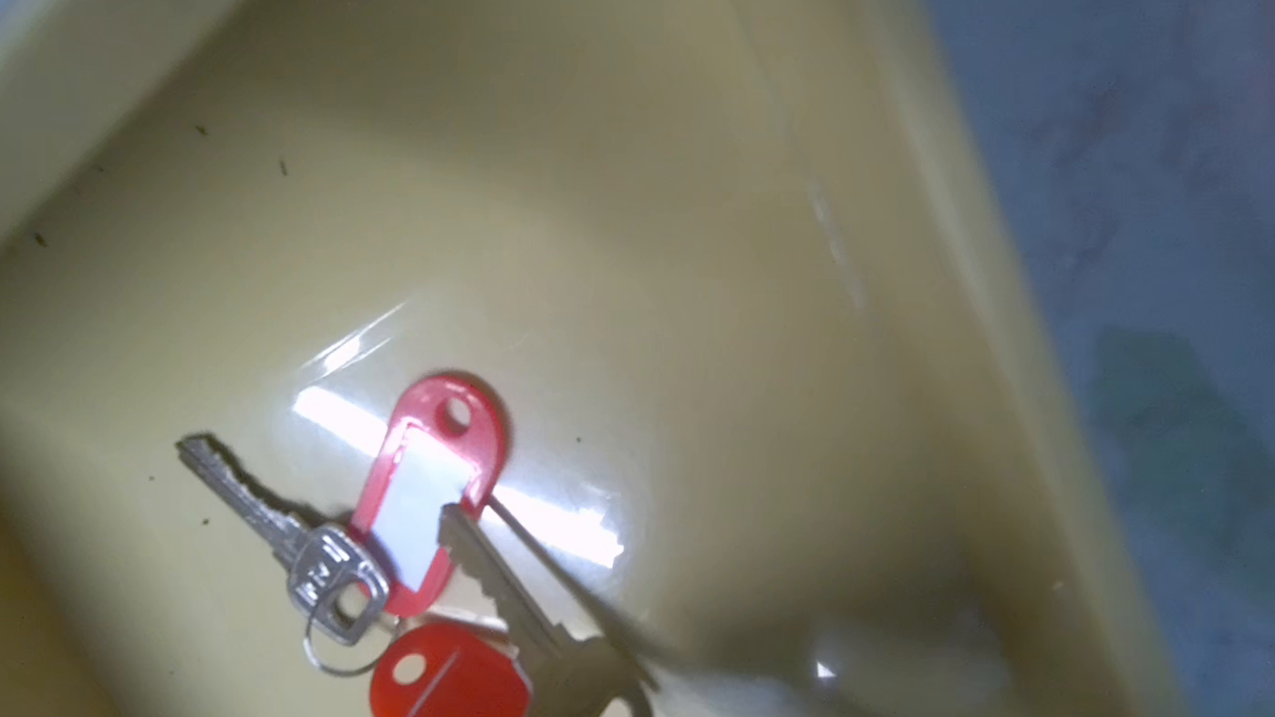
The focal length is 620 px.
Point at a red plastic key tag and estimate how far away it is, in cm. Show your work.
Pixel: (445, 446)
Edge pixels: (390, 568), (472, 383)
Apparent size = sqrt((472 - 390)^2 + (568 - 383)^2) = 202 px
Real size ≈ 4.0 cm
Distance from the camera = focal length * real size / apparent size = 620 * 4.0 / 202 = 12.3 cm
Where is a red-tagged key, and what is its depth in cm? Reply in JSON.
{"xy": [445, 685], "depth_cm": 12.3}
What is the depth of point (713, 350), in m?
0.10
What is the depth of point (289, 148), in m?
0.11
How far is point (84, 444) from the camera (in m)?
0.14
